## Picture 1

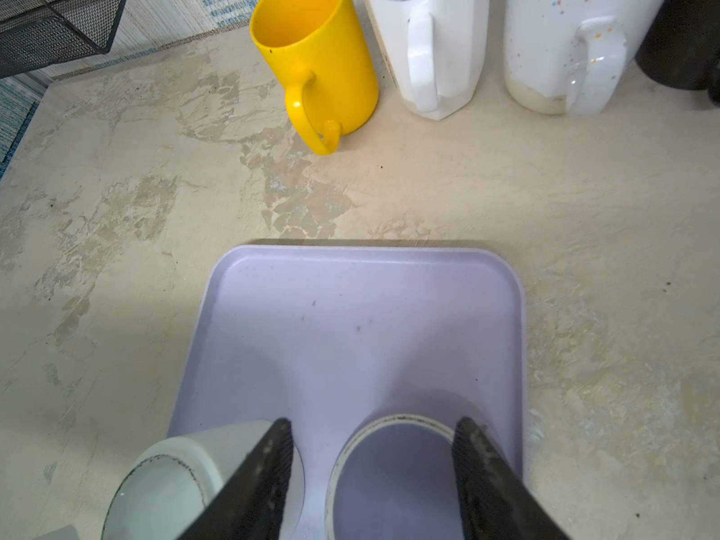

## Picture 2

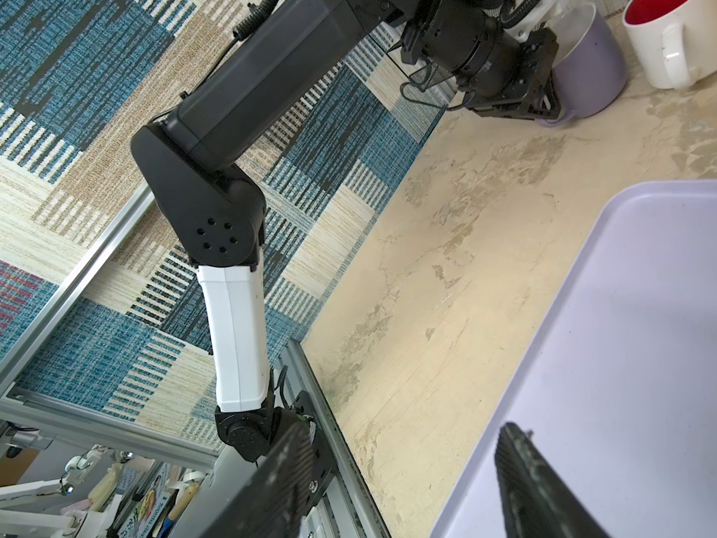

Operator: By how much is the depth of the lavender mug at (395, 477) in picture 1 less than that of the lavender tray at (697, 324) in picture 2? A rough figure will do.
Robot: 10 centimeters.
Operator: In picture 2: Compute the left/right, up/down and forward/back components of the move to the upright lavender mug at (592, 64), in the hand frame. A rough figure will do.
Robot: Right 22 centimeters, up 11 centimeters and forward 36 centimeters.
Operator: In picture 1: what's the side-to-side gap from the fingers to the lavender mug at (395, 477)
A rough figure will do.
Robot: Right 1 centimeter.
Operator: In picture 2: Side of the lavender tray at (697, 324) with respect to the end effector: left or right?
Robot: Right.
